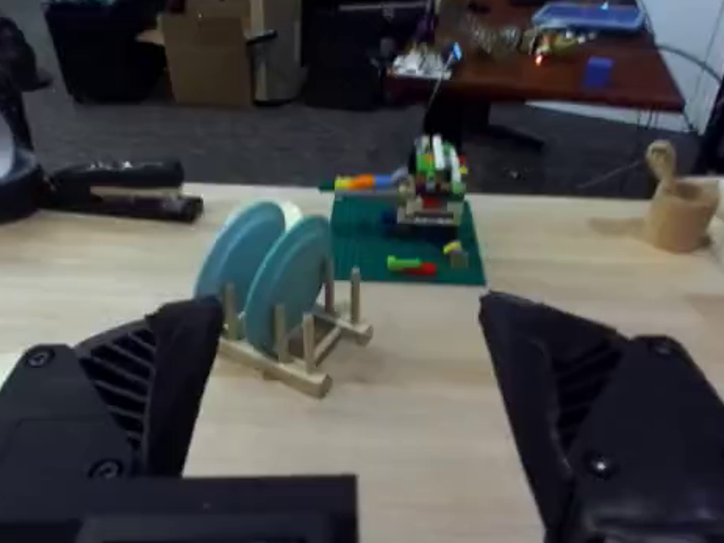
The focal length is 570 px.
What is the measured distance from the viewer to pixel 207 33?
9.849ft

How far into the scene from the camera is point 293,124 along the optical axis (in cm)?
307.6

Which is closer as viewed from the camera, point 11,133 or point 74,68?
point 11,133

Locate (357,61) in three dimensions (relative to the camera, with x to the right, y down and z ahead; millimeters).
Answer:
(-26, -1146, 3112)

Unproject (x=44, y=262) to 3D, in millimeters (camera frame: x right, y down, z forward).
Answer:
(-324, -10, 577)

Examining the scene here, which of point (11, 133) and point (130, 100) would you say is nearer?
point (11, 133)

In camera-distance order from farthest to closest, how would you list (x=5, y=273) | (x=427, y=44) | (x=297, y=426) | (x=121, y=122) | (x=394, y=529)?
(x=121, y=122), (x=427, y=44), (x=5, y=273), (x=297, y=426), (x=394, y=529)

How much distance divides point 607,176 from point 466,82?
1461mm

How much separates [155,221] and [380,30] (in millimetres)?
2713

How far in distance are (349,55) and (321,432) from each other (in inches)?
116.88

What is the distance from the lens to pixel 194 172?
2613 millimetres

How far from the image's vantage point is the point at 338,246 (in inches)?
23.67

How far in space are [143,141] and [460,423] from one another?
2815mm

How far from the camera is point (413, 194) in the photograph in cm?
56.1

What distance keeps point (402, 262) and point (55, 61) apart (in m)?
3.664

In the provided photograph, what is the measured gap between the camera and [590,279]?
56.9 cm

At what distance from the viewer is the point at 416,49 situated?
4.623 feet

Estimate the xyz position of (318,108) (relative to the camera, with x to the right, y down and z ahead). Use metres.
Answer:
(-0.250, -0.928, 3.246)

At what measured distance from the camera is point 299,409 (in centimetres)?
43.3

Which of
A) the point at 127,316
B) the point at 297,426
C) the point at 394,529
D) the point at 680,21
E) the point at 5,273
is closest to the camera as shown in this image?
the point at 394,529

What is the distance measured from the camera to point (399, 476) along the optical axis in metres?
0.390

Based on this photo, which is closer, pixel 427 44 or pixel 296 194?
pixel 296 194

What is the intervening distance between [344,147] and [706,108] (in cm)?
177.4
